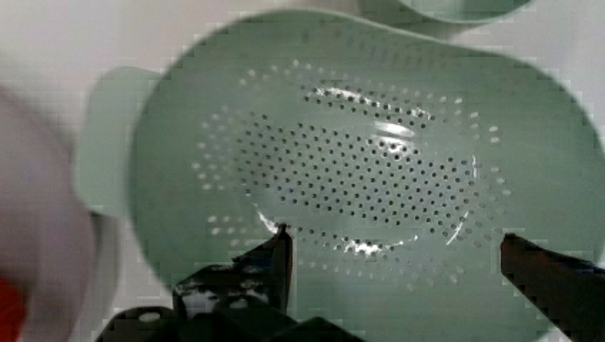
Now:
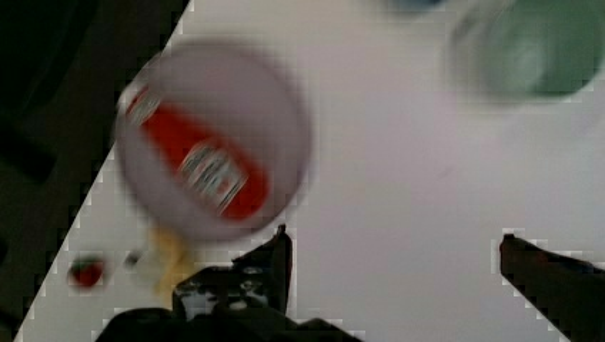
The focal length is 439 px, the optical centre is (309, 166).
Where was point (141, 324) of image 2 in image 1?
on the gripper
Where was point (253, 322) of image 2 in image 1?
on the gripper
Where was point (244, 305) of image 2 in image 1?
on the gripper
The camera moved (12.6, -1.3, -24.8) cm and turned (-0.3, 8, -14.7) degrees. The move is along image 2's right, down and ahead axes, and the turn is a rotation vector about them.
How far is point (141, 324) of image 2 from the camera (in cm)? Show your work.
Match in image 1: it moves with the camera, so can't triangulate
Depth ≈ 9.4 cm
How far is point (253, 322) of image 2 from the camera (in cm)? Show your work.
Match in image 1: it moves with the camera, so can't triangulate
Depth ≈ 9.5 cm
